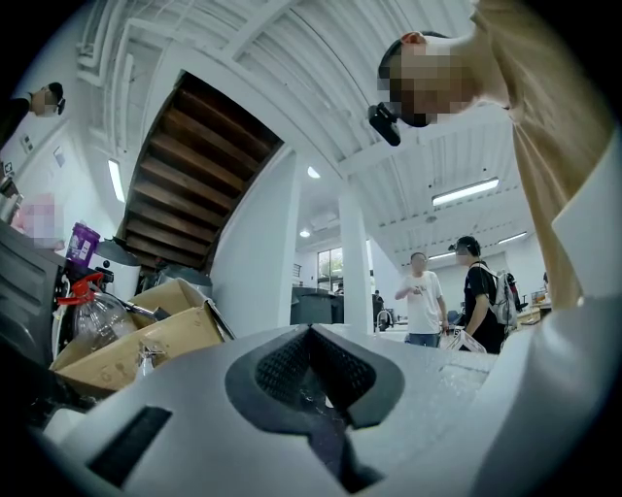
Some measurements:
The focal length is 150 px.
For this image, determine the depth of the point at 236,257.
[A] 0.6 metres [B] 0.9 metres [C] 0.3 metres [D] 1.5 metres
D
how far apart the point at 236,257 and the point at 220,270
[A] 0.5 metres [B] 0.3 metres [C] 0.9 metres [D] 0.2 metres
A
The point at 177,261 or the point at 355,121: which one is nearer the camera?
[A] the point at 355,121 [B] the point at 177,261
A
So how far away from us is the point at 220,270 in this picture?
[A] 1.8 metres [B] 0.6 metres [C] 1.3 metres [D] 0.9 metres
A
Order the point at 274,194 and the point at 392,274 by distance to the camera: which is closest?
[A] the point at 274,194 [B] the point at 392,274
A
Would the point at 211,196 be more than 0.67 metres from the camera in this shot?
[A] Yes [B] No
A
